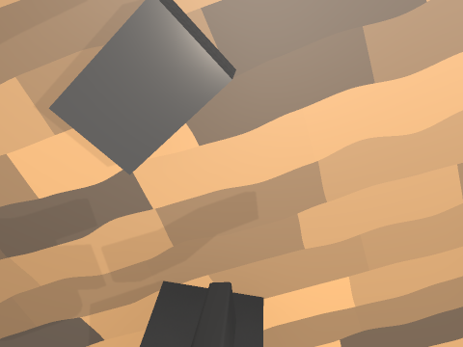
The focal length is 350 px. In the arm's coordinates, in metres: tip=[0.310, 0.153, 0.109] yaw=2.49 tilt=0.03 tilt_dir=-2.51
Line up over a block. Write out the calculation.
Block: at (144, 84)
Going straight down, the gripper lands at: (322, 161)
Gap right in the picture ≈ -0.069 m
Gap up in the picture ≈ 0.043 m
Picture right, in the arm's axes = (cos(yaw), sin(yaw)) = (cos(2.49), sin(2.49)) = (-0.795, 0.606)
Picture up, in the arm's axes = (-sin(yaw), cos(yaw)) = (-0.606, -0.795)
Move = gap right × picture right + gap up × picture up = -0.069 × (-0.795, 0.606) + 0.043 × (-0.606, -0.795) = (0.029, -0.076) m
New position = tip + move = (0.310, 0.153) + (0.029, -0.076) = (0.339, 0.077) m
Distance to move = √(0.029² + (-0.076)²) = 0.081 m
Lined up to begin with (within 0.02 m)? 0.081 ≥ 0.02, so no
